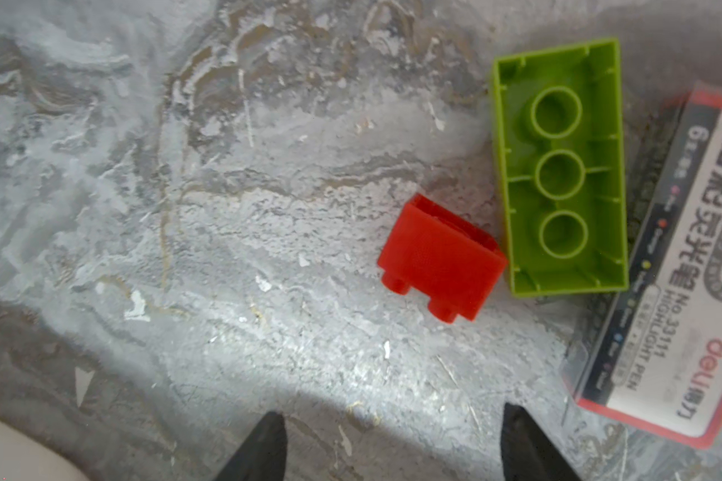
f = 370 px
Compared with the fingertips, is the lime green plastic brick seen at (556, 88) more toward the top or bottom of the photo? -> Top.
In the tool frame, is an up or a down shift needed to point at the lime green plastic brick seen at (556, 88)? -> Up.
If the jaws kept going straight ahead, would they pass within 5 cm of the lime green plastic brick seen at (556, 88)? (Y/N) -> N.
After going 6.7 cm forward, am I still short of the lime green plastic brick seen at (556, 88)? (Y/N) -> N.
